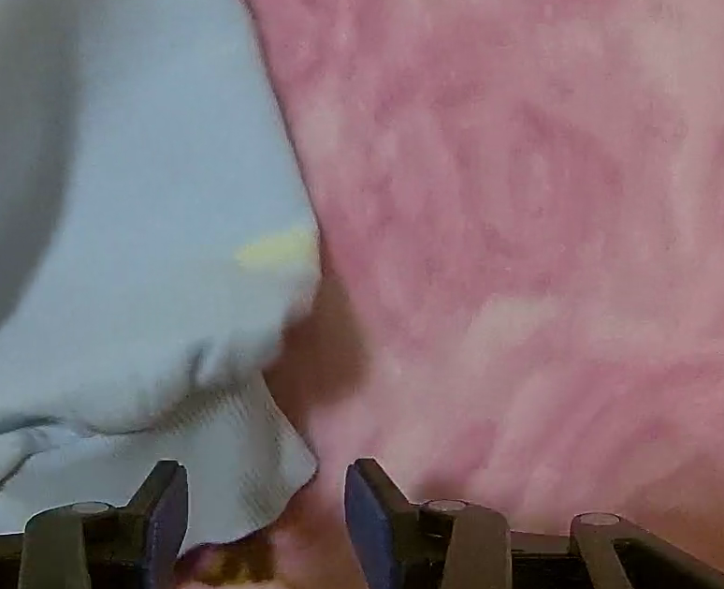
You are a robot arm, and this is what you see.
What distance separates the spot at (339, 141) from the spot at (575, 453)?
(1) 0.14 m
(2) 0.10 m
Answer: (1)
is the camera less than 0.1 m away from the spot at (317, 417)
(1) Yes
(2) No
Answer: (2)
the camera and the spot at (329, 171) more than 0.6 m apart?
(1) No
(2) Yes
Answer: (1)
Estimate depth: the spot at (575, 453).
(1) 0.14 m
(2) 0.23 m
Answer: (2)
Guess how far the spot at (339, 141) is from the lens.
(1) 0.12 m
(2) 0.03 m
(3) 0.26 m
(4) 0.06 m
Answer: (3)
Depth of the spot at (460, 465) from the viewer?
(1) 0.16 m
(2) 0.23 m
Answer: (2)
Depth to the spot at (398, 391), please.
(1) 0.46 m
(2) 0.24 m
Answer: (2)
